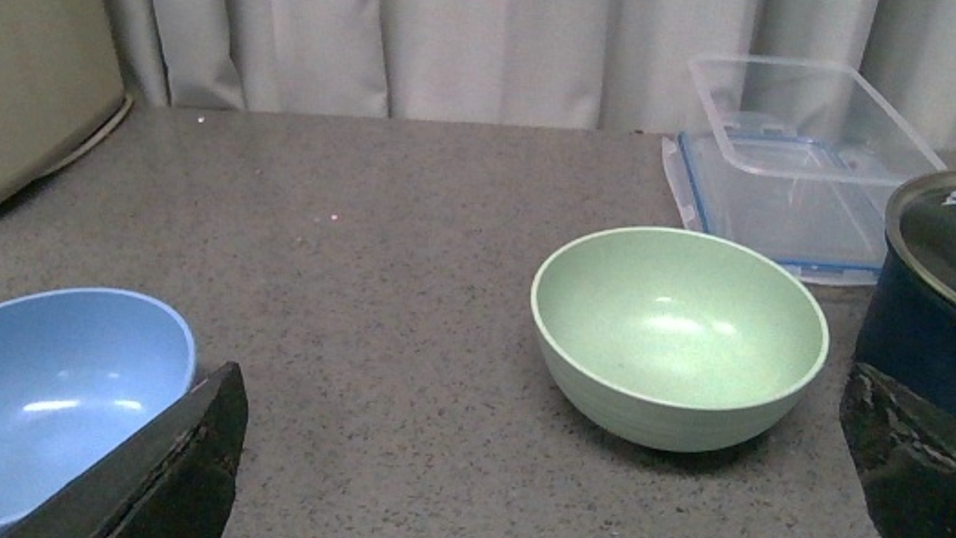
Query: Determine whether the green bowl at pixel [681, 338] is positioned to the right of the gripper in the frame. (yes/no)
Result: Yes
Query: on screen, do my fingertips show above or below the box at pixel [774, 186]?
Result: Below
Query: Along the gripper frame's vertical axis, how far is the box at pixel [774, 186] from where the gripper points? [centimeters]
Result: Down: 13.3 centimeters
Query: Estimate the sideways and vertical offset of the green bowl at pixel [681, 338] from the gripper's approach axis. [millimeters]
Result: Right: 107 millimeters; down: 185 millimeters
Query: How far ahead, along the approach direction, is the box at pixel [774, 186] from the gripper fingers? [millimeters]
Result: Approximately 314 millimeters
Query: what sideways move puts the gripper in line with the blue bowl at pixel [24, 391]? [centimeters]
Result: Left: 22.6 centimeters
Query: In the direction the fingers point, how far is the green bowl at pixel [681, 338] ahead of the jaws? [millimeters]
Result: Approximately 235 millimeters
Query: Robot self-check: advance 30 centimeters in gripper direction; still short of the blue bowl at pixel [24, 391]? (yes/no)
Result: No
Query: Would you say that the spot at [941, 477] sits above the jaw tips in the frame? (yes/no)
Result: No
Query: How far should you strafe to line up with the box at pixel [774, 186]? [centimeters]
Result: Right: 17.5 centimeters
